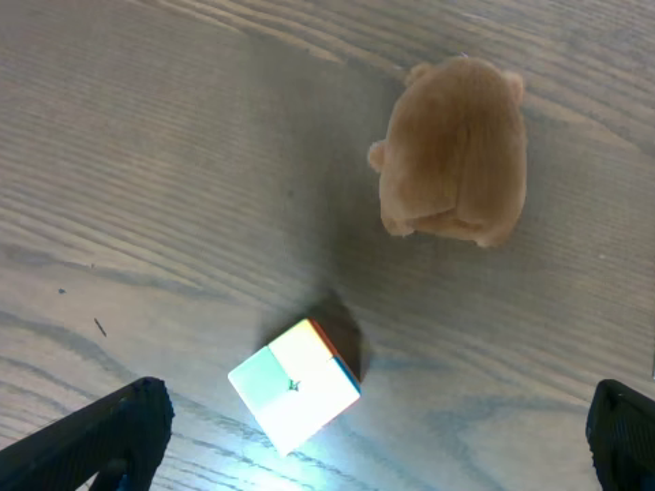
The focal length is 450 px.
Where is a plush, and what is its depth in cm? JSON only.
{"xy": [446, 158], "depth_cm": 22.7}
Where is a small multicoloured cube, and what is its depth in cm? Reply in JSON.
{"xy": [295, 382], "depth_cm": 22.4}
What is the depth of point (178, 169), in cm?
29.8
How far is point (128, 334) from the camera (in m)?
0.276
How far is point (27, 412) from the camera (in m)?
0.265
